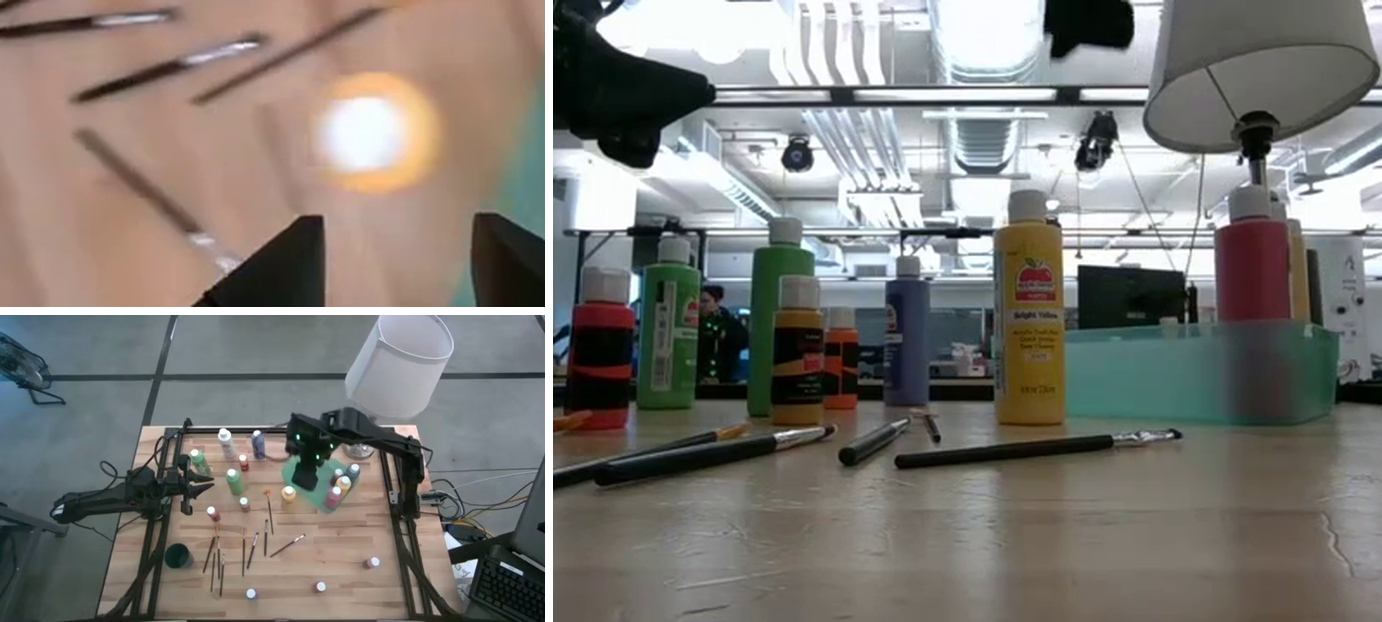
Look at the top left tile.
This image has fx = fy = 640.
> In this picture, how far from the camera is point (143, 232) (metres)?
The camera is separated from point (143, 232) by 0.428 m.
> What's the distance to the yellow paint bottle seen at (371, 127) from the camera position (metres)?
The range from the camera to the yellow paint bottle seen at (371, 127) is 0.225 m.
> Estimate the distance that separates point (240, 240) and the yellow paint bottle seen at (371, 127). Use metres.
In the real scene, point (240, 240) and the yellow paint bottle seen at (371, 127) are separated by 0.204 m, point to point.
> Estimate depth: point (125, 151). Use metres.
From the viewpoint of this photo, point (125, 151) is 0.429 m away.
> Work out how far point (82, 87) is from the camera's viewpoint. Use metres.
Measured from the camera, point (82, 87) is 0.435 m away.
> From the camera's point of view, is point (240, 240) or point (292, 231) farther away?
For point (292, 231) versus point (240, 240), the deeper object is point (240, 240).
> So how far away from us is point (13, 121) in this picture (metres)?
The distance from the camera to point (13, 121) comes out to 0.450 m.
